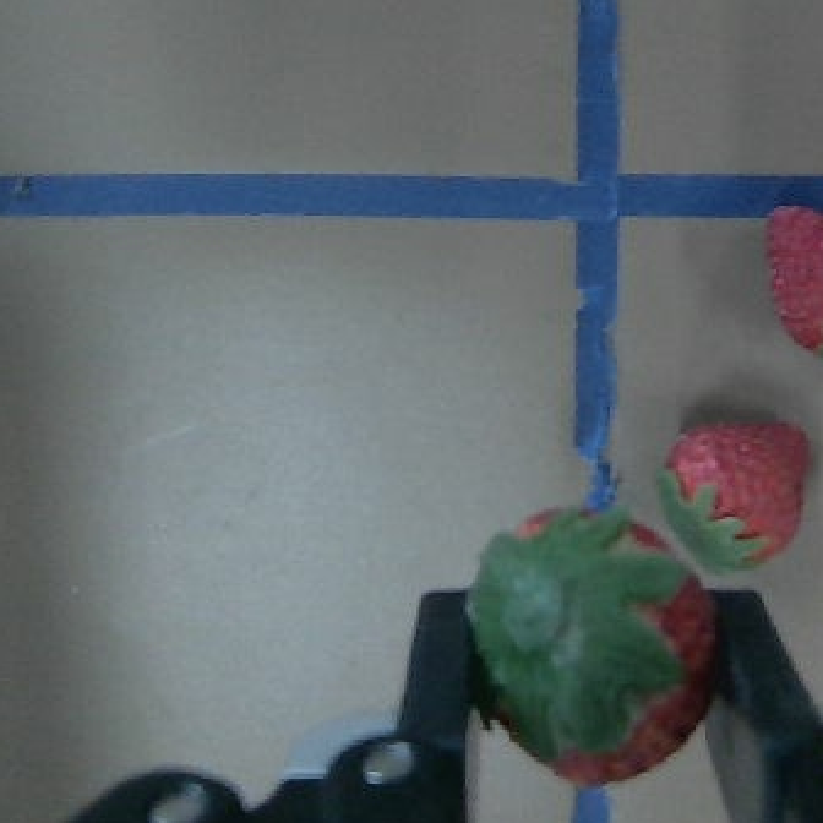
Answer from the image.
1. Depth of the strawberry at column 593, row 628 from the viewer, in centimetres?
about 13.0 cm
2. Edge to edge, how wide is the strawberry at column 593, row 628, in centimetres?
about 2.9 cm
